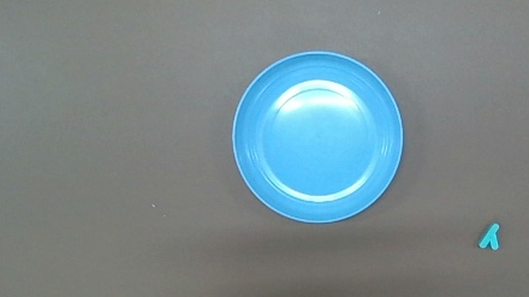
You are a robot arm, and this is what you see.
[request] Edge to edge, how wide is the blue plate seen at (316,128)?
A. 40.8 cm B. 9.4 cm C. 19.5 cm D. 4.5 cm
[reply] C. 19.5 cm
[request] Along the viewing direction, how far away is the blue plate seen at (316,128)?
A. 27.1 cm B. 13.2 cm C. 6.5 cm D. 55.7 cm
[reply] D. 55.7 cm
